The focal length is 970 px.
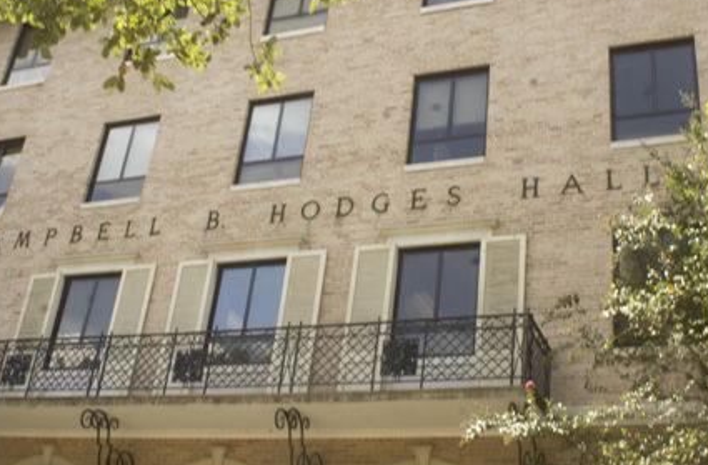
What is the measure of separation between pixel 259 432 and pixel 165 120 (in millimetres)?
6616

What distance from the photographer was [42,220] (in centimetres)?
1754

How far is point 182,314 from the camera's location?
15189 millimetres

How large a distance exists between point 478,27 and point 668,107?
355 centimetres

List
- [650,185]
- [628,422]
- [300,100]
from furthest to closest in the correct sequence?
[300,100], [650,185], [628,422]

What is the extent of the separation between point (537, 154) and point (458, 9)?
3529 mm

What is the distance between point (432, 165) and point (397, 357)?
10.7 feet

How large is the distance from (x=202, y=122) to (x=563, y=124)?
6.46m

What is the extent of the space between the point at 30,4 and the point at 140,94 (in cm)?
867

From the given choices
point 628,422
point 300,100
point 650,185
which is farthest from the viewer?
point 300,100

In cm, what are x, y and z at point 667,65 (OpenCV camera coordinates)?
(470, -250, 1466)

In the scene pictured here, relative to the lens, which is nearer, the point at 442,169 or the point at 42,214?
the point at 442,169

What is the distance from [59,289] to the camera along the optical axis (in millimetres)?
16541

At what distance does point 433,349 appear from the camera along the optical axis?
43.3ft

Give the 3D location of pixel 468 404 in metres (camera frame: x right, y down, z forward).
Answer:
(1.41, 2.10, 11.99)

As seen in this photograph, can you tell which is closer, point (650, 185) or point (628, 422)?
point (628, 422)

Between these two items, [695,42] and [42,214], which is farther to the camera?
[42,214]

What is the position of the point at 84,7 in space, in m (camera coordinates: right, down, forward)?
(-2.71, -2.25, 9.60)

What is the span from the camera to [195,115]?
17.4m

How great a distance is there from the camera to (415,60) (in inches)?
642

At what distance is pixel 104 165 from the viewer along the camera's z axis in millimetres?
17874

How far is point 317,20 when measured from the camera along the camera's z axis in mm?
17678

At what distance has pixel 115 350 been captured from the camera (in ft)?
48.9
